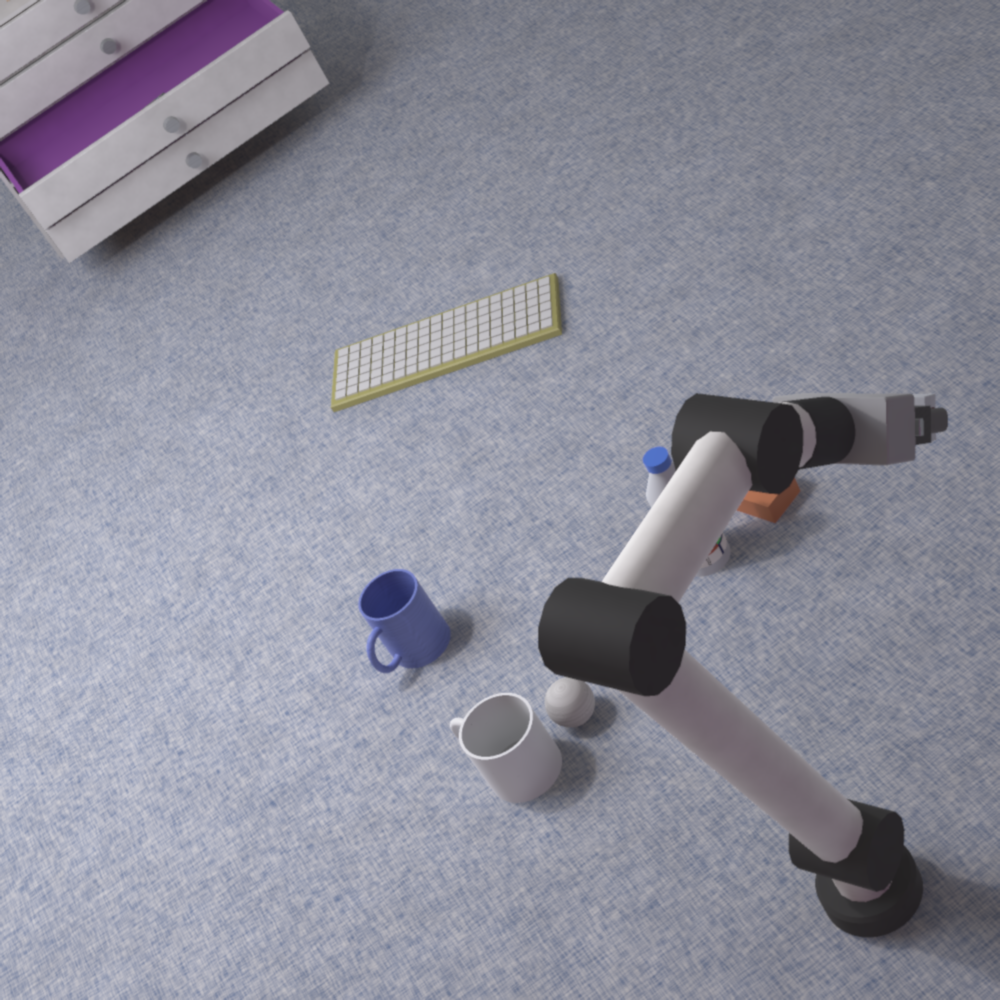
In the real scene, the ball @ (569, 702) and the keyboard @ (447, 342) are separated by 76 cm, point to point.
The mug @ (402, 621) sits 215 cm from the camera.
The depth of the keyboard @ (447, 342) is 260 cm.
